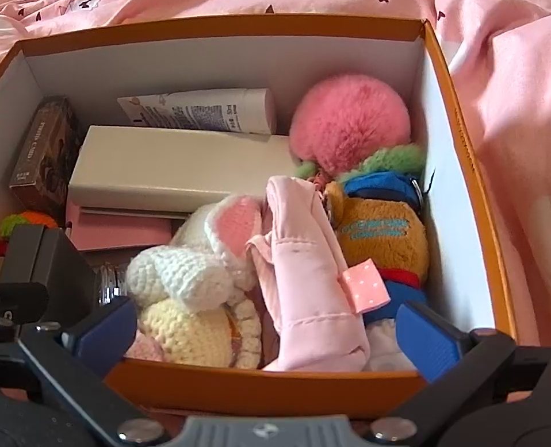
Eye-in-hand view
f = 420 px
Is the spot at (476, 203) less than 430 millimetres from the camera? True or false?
True.
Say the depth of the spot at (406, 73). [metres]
0.279 metres.
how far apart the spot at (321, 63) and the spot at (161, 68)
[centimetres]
11.6 centimetres.
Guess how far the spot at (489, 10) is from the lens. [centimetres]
32.8 centimetres.
